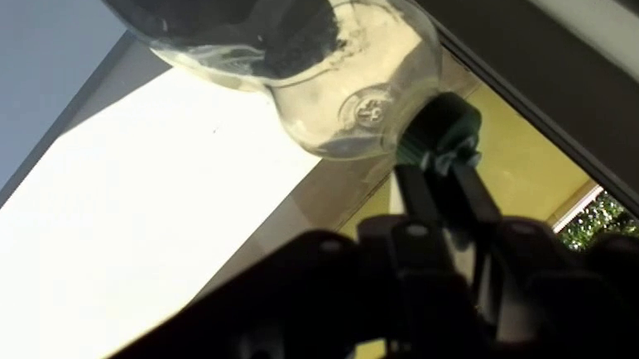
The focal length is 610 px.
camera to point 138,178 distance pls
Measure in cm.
approx. 48.5 cm
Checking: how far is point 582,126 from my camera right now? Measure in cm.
approx. 26.6 cm
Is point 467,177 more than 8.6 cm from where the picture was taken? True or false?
true
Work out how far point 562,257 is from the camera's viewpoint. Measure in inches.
approx. 4.7 in
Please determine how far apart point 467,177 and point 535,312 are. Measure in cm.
approx. 5.9 cm
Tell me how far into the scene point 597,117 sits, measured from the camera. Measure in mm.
approx. 262 mm
